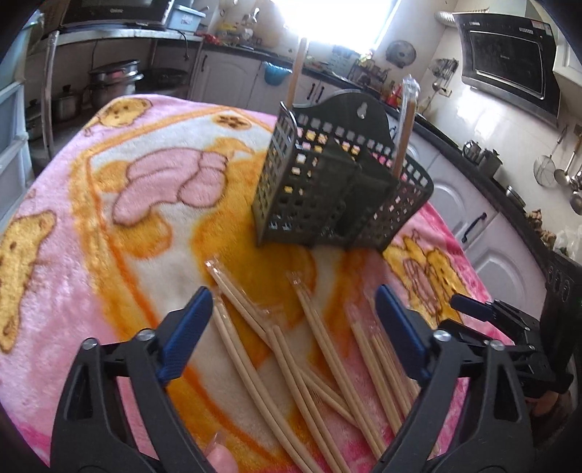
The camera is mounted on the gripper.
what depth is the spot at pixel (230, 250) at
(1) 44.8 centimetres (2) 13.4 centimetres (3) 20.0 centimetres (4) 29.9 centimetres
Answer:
(3) 20.0 centimetres
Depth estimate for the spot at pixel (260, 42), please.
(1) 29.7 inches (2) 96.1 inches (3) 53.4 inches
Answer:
(3) 53.4 inches
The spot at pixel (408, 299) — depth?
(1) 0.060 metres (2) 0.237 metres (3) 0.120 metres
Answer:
(2) 0.237 metres
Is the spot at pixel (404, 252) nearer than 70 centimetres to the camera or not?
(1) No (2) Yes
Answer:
(2) Yes
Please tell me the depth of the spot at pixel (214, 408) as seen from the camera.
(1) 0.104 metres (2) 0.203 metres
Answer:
(1) 0.104 metres
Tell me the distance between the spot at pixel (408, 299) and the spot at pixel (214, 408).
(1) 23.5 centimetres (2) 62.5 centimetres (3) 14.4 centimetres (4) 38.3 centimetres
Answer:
(1) 23.5 centimetres
